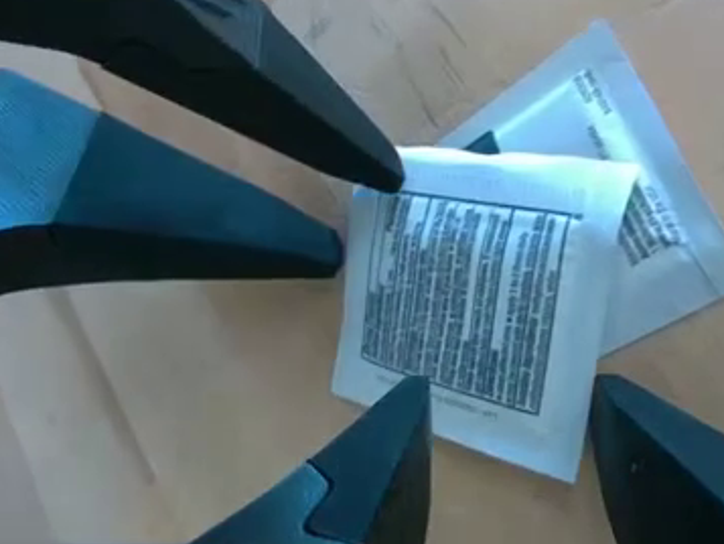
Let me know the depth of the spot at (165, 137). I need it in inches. The depth is 7.1 inches.
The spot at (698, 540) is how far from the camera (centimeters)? It's about 6.5 centimeters away.
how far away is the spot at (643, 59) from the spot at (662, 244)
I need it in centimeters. It's about 3.1 centimeters.
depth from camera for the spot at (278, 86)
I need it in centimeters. About 10.5 centimeters.
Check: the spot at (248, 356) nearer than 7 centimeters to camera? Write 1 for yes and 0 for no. 0
